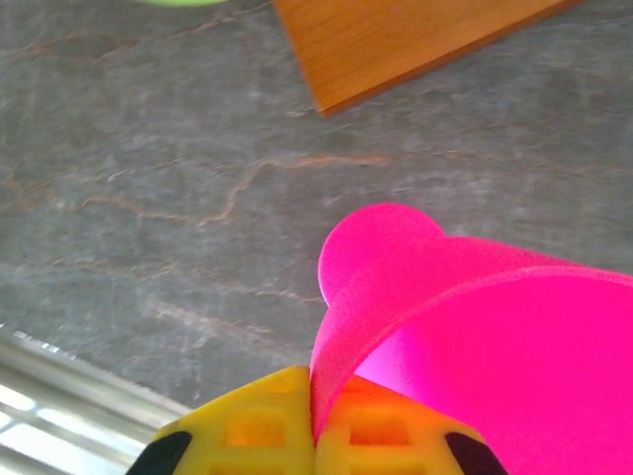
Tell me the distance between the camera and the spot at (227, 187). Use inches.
roughly 10 inches
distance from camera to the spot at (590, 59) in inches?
roughly 9 inches
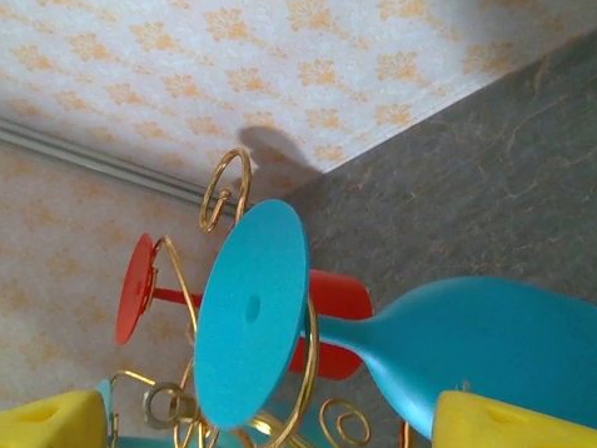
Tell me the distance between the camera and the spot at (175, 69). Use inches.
roughly 24 inches
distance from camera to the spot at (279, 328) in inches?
roughly 6 inches
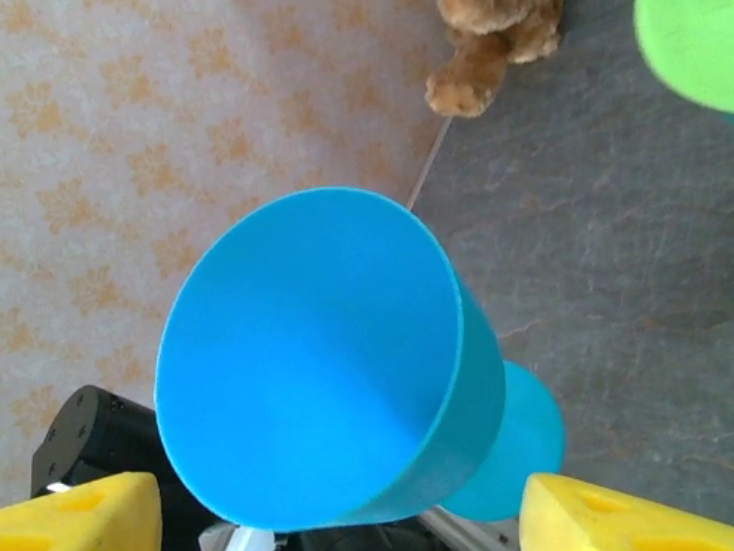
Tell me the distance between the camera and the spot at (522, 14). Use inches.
roughly 23 inches
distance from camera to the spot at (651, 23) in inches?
roughly 5 inches
